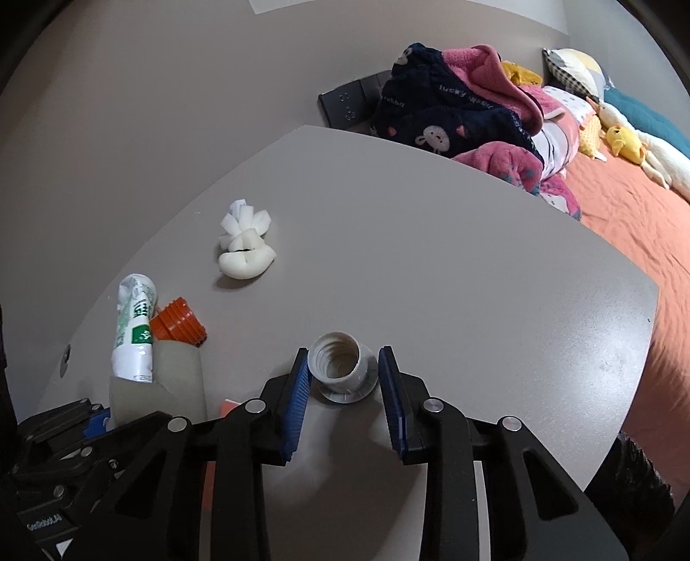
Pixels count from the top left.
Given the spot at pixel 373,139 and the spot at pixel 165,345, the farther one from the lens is the spot at pixel 373,139.
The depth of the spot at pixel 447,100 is 282 millimetres.
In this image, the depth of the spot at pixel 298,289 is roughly 176 millimetres.
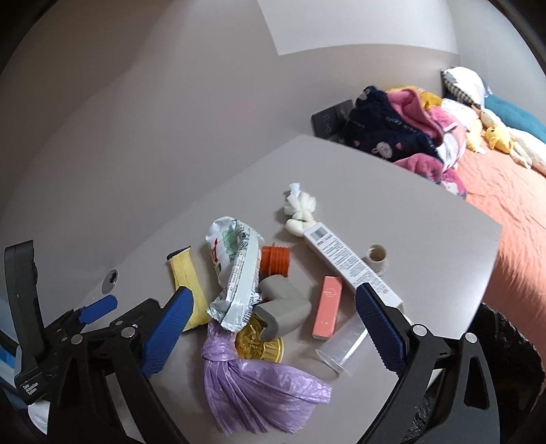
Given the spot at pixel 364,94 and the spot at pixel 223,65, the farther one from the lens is the spot at pixel 364,94.
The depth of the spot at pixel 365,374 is 151 millimetres.
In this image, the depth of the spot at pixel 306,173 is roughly 380 millimetres.
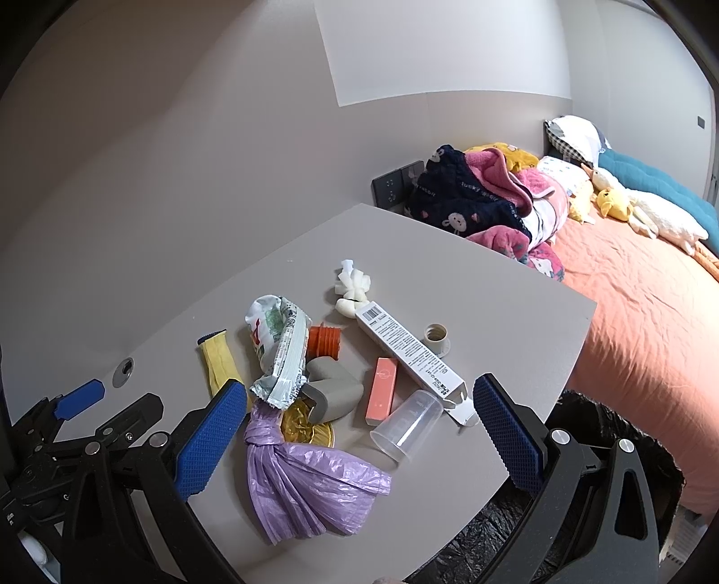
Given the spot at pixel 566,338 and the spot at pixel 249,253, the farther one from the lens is the spot at pixel 249,253.
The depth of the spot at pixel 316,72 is 358 millimetres.
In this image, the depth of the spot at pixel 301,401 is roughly 227 millimetres.
